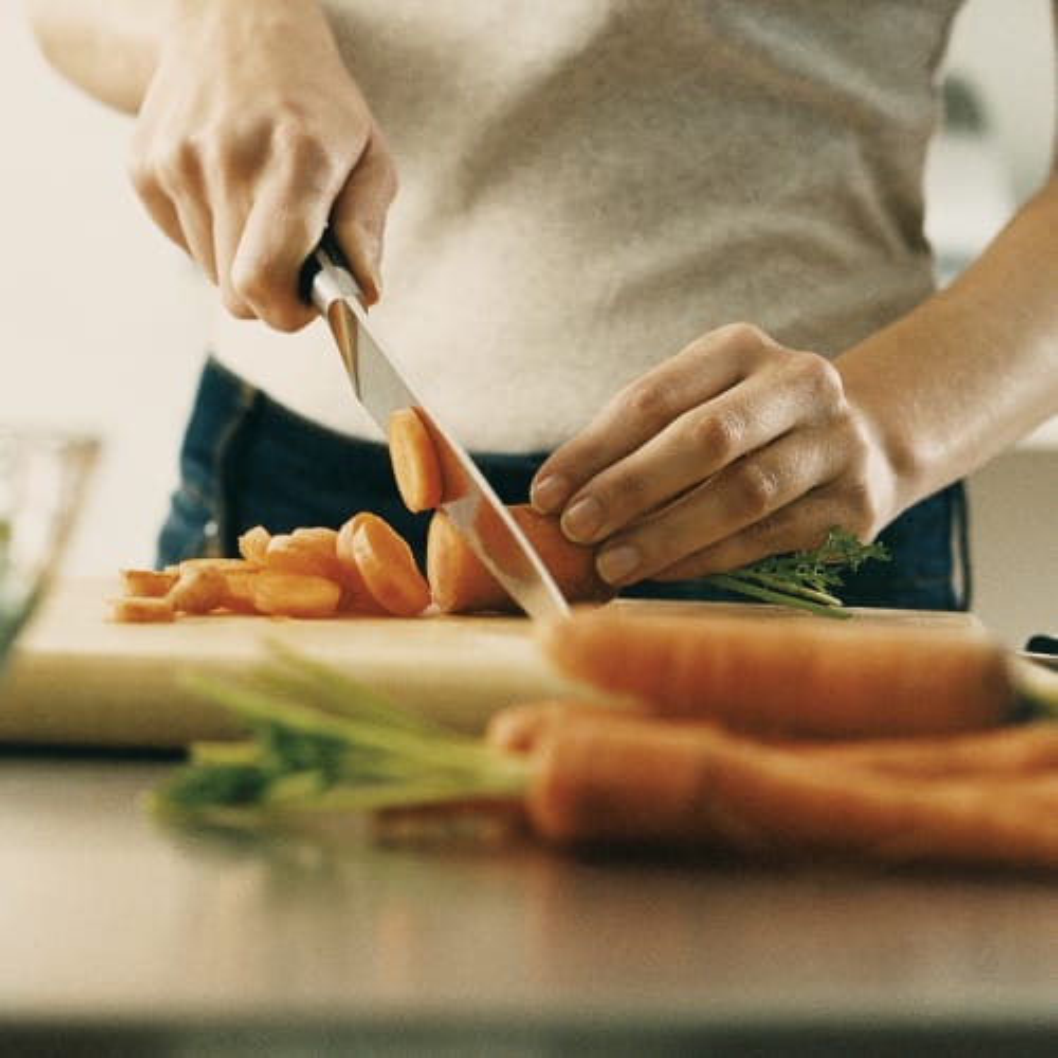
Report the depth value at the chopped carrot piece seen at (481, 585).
Somewhere near 101.1 centimeters.
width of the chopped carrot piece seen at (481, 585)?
Around 3.9 centimeters across.
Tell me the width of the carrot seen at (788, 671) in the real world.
Something like 3.3 centimeters.
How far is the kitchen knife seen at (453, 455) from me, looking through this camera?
95.1 centimeters.
